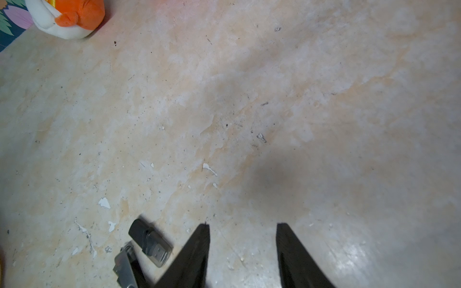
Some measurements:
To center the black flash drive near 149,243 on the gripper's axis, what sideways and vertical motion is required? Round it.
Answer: left: 9 cm, then down: 8 cm
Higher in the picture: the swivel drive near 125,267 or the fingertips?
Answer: the fingertips
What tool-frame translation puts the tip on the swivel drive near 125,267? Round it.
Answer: left: 11 cm, then down: 10 cm, then forward: 3 cm
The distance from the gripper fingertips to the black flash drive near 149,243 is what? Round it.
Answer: about 12 cm
